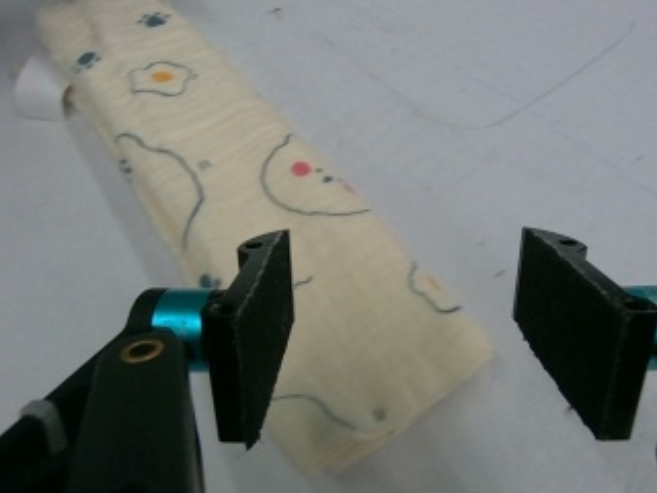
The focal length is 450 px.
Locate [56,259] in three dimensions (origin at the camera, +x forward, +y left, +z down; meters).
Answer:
(0.203, 0.119, 0.006)

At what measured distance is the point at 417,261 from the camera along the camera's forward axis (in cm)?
17.4

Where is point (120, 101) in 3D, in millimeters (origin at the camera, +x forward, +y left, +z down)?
(224, 101, -71)

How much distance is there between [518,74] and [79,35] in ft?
0.805

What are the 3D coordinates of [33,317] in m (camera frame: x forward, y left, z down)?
(0.189, 0.119, 0.029)

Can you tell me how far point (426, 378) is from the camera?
0.463ft

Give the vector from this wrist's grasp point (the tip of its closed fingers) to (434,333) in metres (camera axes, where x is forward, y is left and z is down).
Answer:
(0.035, -0.019, 0.023)

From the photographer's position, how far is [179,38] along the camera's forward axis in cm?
24.8

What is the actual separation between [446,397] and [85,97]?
0.768 feet

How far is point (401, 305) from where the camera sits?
15.2 centimetres

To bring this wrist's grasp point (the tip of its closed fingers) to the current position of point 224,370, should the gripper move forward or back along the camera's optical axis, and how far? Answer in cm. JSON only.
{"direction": "back", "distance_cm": 4.2}

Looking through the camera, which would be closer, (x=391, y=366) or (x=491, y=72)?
(x=391, y=366)

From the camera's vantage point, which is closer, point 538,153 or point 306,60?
point 538,153

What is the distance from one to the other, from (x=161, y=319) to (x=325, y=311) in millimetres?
82

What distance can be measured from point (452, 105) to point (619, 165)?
8.0 centimetres

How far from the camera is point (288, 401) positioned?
0.144 meters

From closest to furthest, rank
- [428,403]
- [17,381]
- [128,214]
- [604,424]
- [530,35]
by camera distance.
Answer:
[604,424] → [428,403] → [17,381] → [128,214] → [530,35]

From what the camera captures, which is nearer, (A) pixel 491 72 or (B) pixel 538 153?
(B) pixel 538 153

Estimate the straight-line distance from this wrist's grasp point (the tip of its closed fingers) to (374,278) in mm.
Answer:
47

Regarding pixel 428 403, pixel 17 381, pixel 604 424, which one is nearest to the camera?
pixel 604 424

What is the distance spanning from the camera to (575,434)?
133 mm

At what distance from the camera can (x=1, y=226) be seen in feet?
0.721

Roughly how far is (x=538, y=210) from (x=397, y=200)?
0.193 feet

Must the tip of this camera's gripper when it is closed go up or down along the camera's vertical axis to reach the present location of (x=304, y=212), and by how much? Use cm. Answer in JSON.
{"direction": "up", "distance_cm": 2.0}

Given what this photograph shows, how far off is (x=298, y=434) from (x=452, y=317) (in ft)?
0.205

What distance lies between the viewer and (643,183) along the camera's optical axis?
17.7 centimetres

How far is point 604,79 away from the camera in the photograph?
0.212 metres
